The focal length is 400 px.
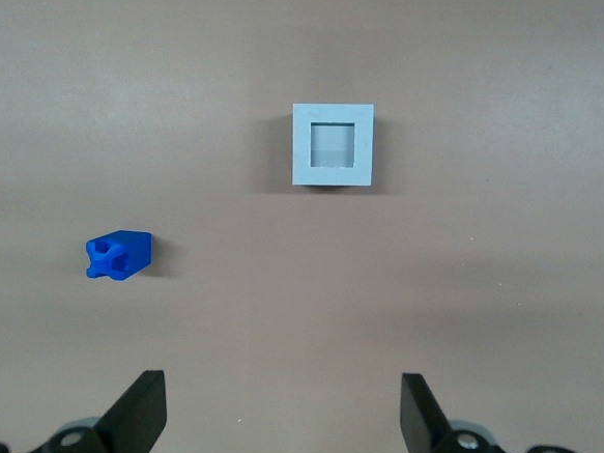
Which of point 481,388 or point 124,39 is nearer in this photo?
point 124,39

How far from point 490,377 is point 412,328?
0.14m

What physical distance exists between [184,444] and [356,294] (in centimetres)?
35.1

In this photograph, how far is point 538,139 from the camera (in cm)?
52.4

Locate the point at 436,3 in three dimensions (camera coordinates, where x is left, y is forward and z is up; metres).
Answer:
(-0.171, 0.503, 0.283)

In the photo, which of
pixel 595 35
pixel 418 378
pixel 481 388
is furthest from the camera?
pixel 481 388

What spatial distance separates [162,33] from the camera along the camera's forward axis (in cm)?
51.8

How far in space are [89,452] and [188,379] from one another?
0.53 m

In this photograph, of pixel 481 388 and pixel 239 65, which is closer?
pixel 239 65

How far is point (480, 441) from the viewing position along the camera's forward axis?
0.314 ft

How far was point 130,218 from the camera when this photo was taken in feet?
1.82

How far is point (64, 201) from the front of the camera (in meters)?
0.55

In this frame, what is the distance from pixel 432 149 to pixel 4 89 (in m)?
0.57

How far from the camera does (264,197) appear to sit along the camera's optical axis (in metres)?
0.55

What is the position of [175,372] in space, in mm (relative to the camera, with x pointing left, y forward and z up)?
(186, 587, -215)

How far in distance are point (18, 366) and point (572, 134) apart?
2.787 ft

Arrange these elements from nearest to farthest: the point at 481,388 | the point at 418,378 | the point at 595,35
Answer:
the point at 418,378
the point at 595,35
the point at 481,388

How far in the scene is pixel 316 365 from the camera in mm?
580

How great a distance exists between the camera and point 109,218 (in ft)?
1.82

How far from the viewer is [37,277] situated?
0.57 metres

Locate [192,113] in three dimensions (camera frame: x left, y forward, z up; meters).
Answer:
(0.144, 0.531, 0.148)

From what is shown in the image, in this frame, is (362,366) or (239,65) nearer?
(239,65)

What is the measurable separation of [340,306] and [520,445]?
1.182ft
